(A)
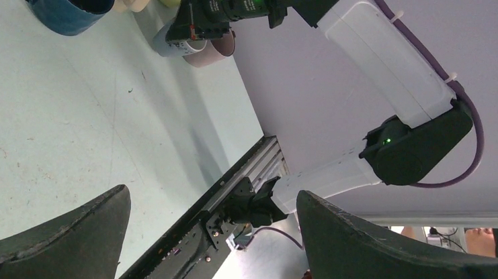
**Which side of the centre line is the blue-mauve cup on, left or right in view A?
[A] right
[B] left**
B

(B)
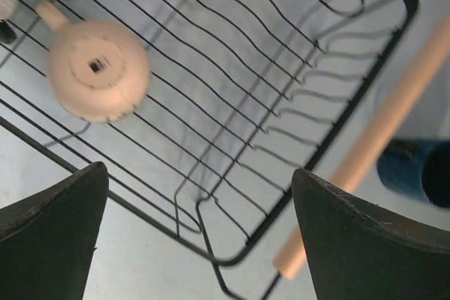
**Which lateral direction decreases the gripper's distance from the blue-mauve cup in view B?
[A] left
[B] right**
B

